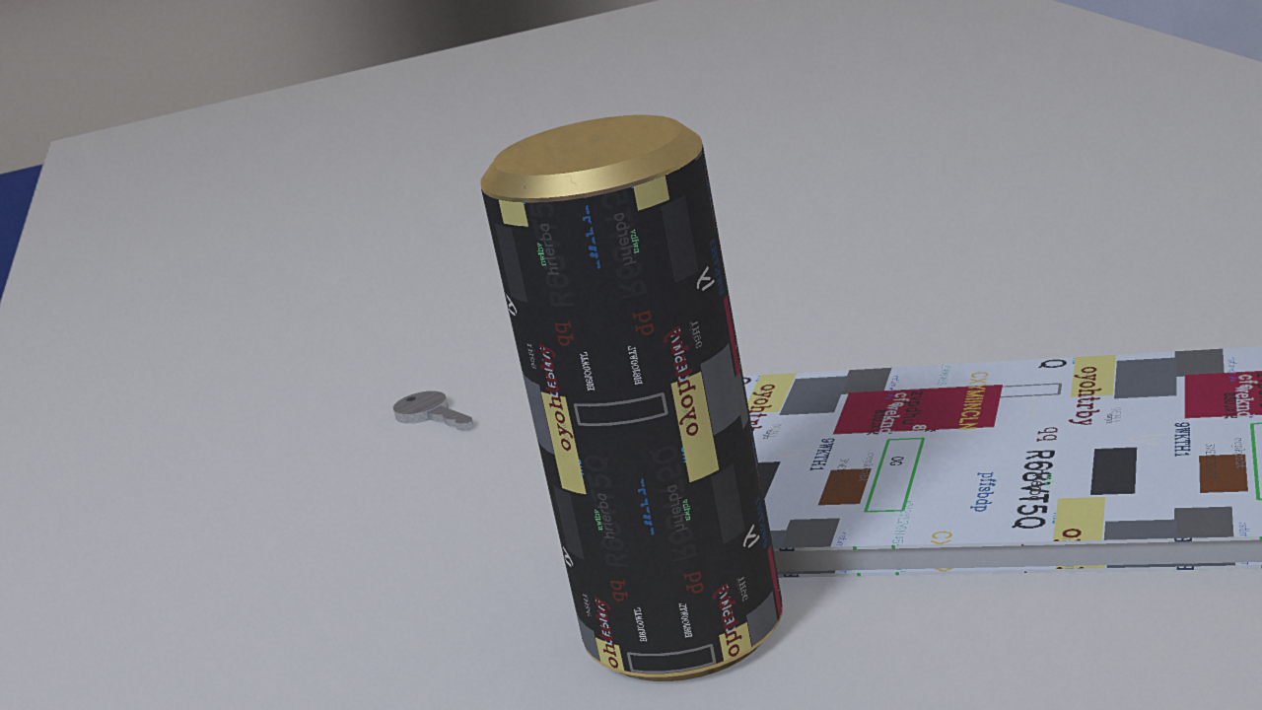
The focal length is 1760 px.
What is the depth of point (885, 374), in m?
0.568
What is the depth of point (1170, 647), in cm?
41.4
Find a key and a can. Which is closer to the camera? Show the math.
Key: pixel (430, 410), depth ≈ 62.6 cm
Can: pixel (637, 391), depth ≈ 40.6 cm
Compare the depths: 40.6 < 62.6
Closer to the camera: can
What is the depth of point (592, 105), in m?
1.022
